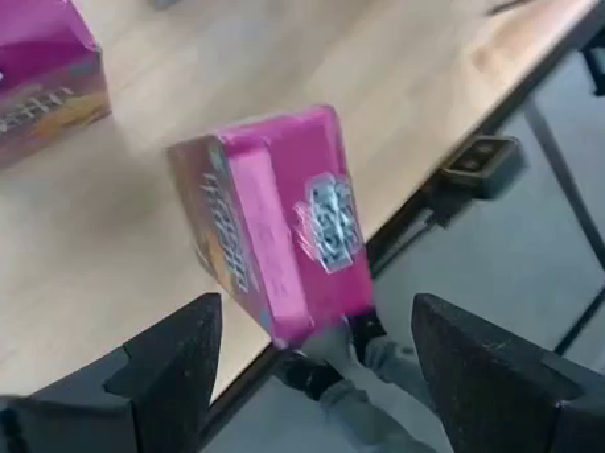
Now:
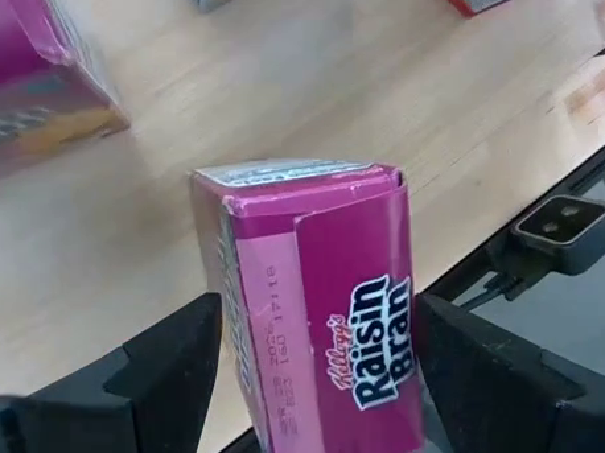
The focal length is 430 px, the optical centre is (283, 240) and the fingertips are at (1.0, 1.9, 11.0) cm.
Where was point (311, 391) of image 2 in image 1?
[290, 265]
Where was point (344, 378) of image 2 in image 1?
[313, 250]
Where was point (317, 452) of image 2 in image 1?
[301, 305]
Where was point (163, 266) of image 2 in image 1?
[151, 231]
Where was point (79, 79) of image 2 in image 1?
[99, 64]
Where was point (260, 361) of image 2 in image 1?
[252, 248]
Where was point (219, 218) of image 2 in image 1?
[210, 155]
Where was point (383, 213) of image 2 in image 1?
[324, 133]
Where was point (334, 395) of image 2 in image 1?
[309, 264]
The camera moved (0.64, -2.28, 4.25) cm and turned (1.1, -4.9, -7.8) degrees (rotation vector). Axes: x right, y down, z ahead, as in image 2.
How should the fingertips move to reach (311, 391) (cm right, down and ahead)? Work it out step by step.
Same point in image 1: (290, 265)
Lens distortion: small
With the camera's turn undone = (290, 265) rotated by (-1.1, 4.9, 7.8) degrees = (323, 277)
Shift in y = 277 - 391 = -114 px
Pixels from centre = 277 - 240 = 37 px
Depth = (focal length · move down - pixels from centre · move ahead) / shift = (430 · (-2.28) - 37 · 4.25) / (-114) = (-980.4 - 157.25) / (-114) = -1137.65 / (-114) = 10.0 cm
Right of the camera = (x - centre x) · depth / focal length = (311 - 283) · 10.0 / 430 = 0.7 cm
Down from the camera = (y - centre y) · depth / focal length = (391 - 240) · 10.0 / 430 = 3.5 cm
From the fingertips = (right, down, depth) - fingertips = (0.7, 3.5, 10.0) - (1.0, 1.9, 11.0) = (-0.3, 1.6, -1.0) cm
Between the fingers? maybe
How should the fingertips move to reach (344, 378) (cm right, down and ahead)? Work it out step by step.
Same point in image 1: (313, 250)
Lens distortion: small
With the camera's turn undone = (313, 250) rotated by (-1.1, 4.9, 7.8) degrees = (348, 265)
Shift in y = 265 - 378 = -113 px
Pixels from centre = 265 - 240 = 25 px
Depth = (focal length · move down - pixels from centre · move ahead) / shift = (430 · (-2.28) - 25 · 4.25) / (-113) = (-980.4 - 106.25) / (-113) = -1086.65 / (-113) = 9.6 cm
Right of the camera = (x - centre x) · depth / focal length = (344 - 283) · 9.6 / 430 = 1.4 cm
Down from the camera = (y - centre y) · depth / focal length = (378 - 240) · 9.6 / 430 = 3.1 cm
From the fingertips = (right, down, depth) - fingertips = (1.4, 3.1, 9.6) - (1.0, 1.9, 11.0) = (0.4, 1.2, -1.4) cm
Between the fingers? yes
